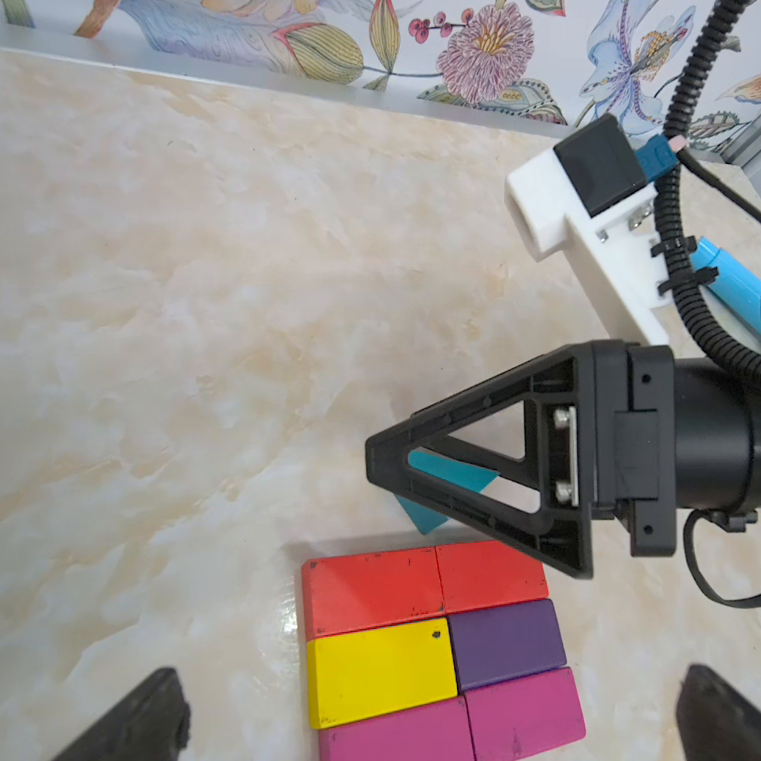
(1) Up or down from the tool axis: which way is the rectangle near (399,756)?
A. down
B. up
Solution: A. down
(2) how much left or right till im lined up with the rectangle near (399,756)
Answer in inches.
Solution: left 0.5 in
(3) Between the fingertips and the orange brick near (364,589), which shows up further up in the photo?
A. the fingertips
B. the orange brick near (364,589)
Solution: B. the orange brick near (364,589)
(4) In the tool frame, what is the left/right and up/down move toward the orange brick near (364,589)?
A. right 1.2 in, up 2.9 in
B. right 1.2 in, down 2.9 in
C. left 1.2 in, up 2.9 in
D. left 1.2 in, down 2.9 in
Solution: D. left 1.2 in, down 2.9 in
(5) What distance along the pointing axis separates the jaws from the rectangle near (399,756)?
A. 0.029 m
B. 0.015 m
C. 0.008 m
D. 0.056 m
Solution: D. 0.056 m
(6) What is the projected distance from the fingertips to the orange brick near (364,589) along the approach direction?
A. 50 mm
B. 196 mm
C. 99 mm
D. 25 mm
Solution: C. 99 mm
